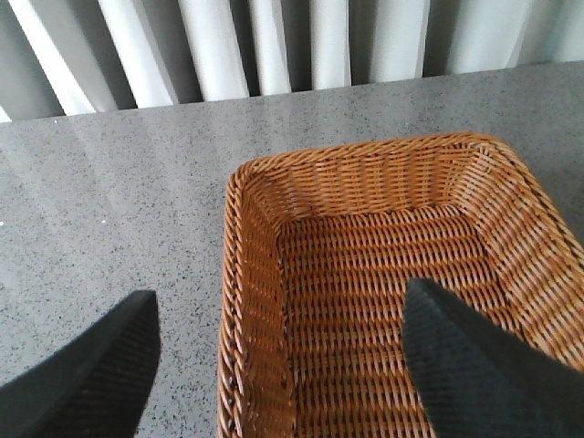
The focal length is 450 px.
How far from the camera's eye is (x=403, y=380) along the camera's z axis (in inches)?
12.28

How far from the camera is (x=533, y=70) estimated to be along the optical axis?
584 mm

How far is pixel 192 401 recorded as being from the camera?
320mm

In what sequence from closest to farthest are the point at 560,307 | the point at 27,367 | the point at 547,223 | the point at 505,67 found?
the point at 560,307 → the point at 547,223 → the point at 27,367 → the point at 505,67

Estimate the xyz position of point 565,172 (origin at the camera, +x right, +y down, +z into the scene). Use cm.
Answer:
(27.2, -2.7, 45.0)

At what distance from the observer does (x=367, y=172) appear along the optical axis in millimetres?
404

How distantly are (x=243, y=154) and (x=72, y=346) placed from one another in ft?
1.44

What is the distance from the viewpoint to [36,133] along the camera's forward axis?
573mm

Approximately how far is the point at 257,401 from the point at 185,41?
0.46 m

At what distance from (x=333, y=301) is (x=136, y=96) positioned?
402 mm

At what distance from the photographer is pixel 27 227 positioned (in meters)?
0.46

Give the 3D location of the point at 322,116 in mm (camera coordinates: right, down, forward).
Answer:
(37, -102, 552)

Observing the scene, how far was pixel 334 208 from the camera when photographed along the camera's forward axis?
1.365 feet

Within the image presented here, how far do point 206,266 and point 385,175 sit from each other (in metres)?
0.18

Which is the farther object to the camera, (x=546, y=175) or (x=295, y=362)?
(x=546, y=175)

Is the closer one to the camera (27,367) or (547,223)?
(547,223)

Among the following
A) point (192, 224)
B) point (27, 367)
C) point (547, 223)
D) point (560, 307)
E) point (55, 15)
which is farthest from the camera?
point (55, 15)

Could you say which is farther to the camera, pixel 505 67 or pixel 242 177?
pixel 505 67

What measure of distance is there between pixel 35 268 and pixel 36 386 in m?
0.40

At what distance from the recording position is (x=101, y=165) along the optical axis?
0.52 meters

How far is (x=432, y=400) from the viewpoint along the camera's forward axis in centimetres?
9.6

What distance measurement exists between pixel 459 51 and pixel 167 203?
0.41 meters

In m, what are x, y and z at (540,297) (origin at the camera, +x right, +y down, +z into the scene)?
(0.174, 0.069, 0.317)
